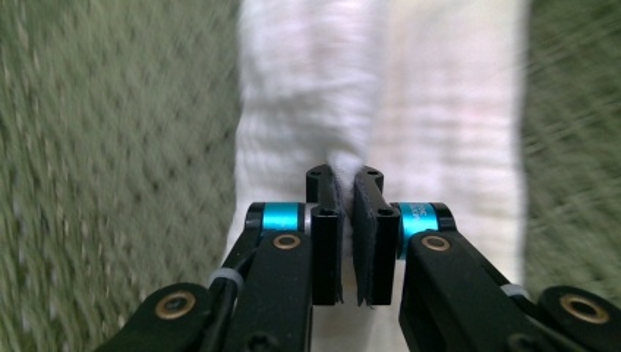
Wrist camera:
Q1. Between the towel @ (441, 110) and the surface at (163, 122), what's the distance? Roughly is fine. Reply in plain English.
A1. Straight line: 121 millimeters.

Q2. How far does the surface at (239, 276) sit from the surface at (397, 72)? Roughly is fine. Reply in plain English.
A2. Estimated: 83 millimeters.

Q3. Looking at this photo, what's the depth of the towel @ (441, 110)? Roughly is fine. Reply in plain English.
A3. 119 millimeters.

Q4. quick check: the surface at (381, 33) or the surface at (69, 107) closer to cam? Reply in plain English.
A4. The surface at (381, 33).

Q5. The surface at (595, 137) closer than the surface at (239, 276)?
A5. No

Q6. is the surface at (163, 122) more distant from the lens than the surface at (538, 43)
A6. Yes

